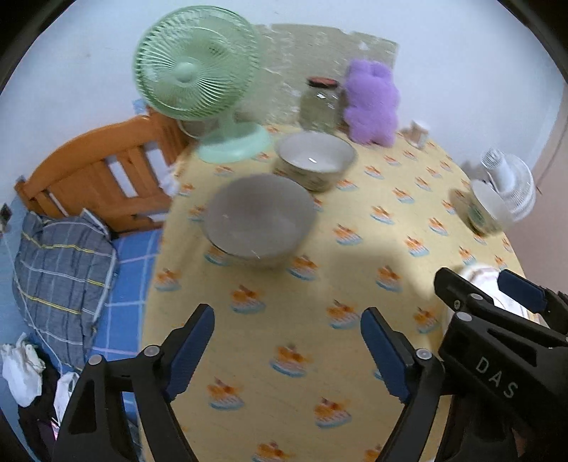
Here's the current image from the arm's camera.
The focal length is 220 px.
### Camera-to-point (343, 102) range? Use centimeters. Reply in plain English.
44.5 cm.

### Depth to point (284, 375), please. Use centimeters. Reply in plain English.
Close to 20.3 cm.

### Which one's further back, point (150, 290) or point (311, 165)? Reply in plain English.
Point (311, 165) is the more distant one.

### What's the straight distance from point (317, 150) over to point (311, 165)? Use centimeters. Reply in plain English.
About 2.9 cm apart.

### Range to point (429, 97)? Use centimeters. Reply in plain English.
It's 42.1 cm away.

